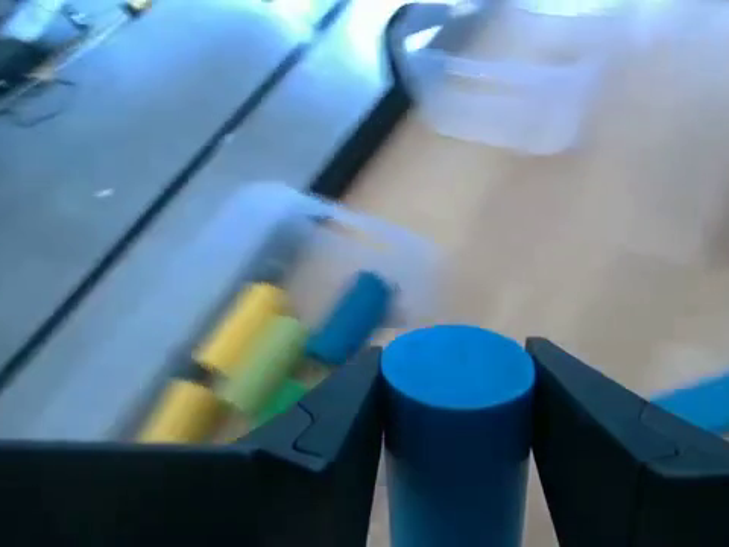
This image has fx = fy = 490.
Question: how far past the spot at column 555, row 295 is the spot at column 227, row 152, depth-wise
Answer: about 59.7 inches

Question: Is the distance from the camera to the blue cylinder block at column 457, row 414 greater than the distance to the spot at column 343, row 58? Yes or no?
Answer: no

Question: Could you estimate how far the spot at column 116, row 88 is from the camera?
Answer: about 87.8 inches

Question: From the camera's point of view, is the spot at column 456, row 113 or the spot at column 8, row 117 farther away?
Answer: the spot at column 8, row 117

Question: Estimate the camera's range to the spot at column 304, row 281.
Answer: about 13.7 inches

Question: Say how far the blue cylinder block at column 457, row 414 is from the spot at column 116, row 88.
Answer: about 101.0 inches

